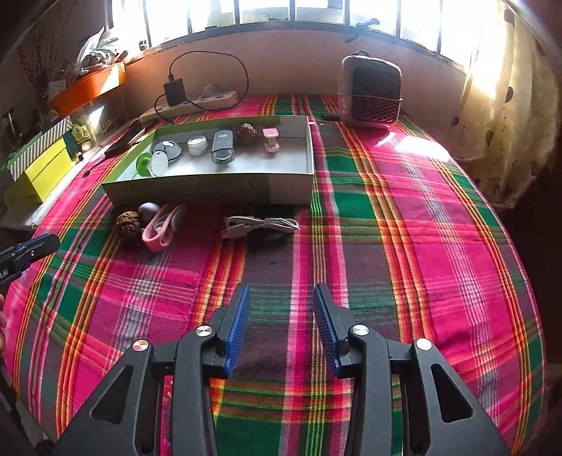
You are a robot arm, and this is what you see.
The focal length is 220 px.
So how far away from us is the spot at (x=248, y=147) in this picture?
270 mm
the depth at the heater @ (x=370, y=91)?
267 mm
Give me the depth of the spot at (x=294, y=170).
232 mm
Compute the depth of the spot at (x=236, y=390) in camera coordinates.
101 mm
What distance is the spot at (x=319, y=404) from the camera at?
94 mm
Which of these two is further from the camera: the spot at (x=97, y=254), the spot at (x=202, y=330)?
The spot at (x=97, y=254)
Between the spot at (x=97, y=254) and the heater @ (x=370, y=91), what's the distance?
431 mm
